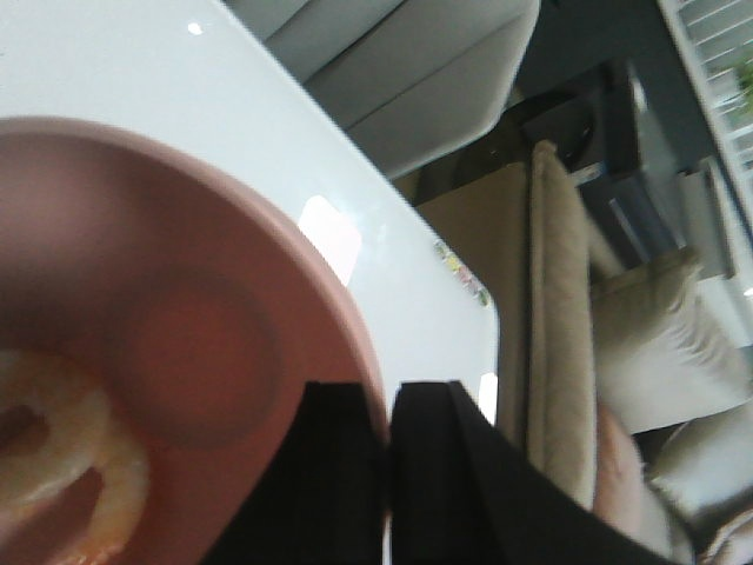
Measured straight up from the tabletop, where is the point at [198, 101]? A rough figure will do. 0 cm
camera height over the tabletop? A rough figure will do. 37 cm
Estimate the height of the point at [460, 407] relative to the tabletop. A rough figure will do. 32 cm
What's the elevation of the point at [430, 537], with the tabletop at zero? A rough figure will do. 32 cm
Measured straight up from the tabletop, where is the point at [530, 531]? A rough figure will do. 34 cm
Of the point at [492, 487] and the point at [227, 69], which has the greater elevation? the point at [492, 487]
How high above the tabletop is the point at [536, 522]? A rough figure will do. 34 cm
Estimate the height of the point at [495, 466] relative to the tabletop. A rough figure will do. 33 cm
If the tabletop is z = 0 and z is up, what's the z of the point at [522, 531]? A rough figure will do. 33 cm
